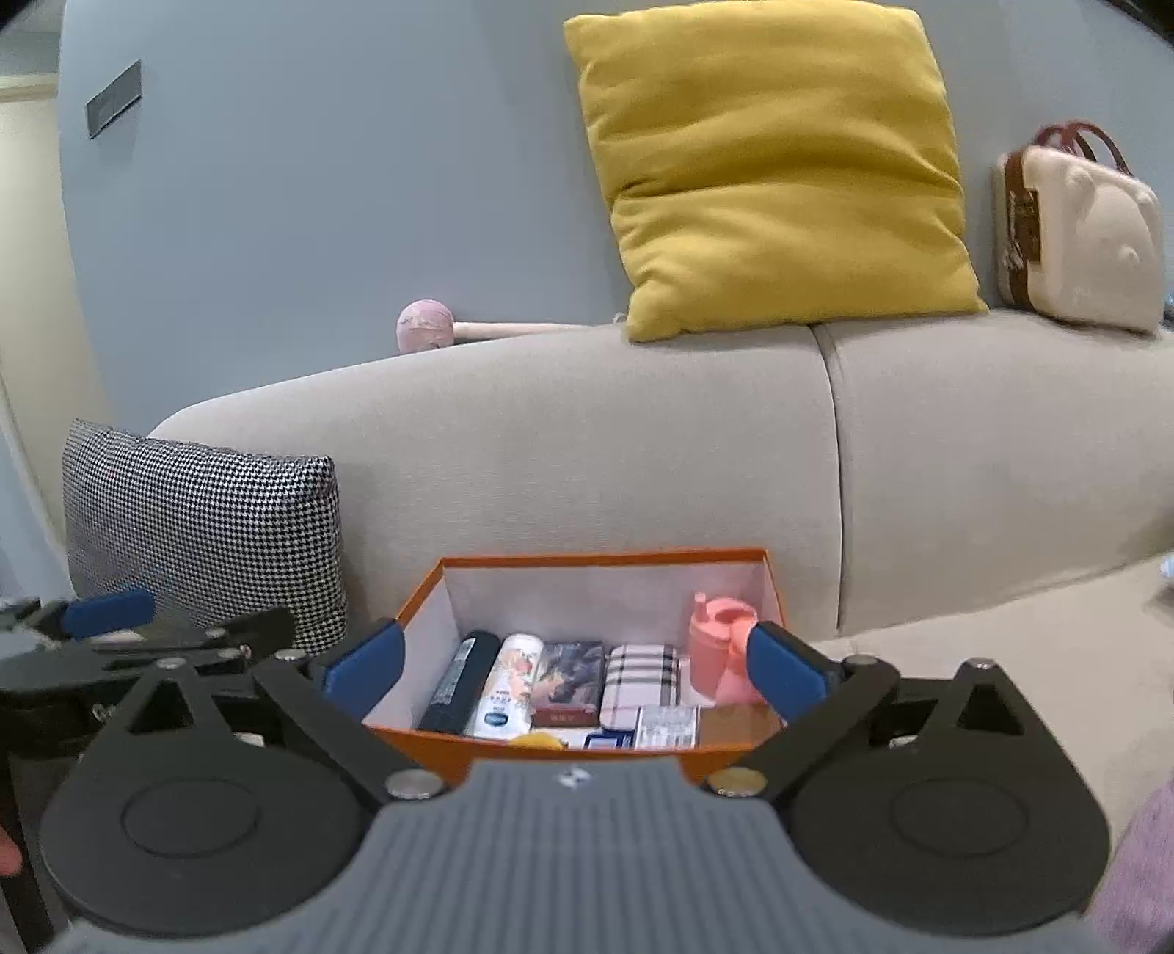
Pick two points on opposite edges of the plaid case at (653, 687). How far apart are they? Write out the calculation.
Actual span ≈ 6.4 cm
Edge pixels: (605, 686), (682, 689)
Apparent span = sqrt((682 - 605)^2 + (689 - 686)^2) = 77 px
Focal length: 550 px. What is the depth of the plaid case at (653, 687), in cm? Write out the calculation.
Distance from the camera = focal length * actual span / apparent span = 550 * 6.4 / 77 = 45.7 cm
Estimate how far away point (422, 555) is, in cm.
52.3
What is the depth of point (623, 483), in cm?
49.6
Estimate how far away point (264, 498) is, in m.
0.435
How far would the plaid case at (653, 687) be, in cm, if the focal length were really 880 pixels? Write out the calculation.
Distance from the camera = focal length * actual span / apparent span = 880 * 6.4 / 77 = 73.1 cm
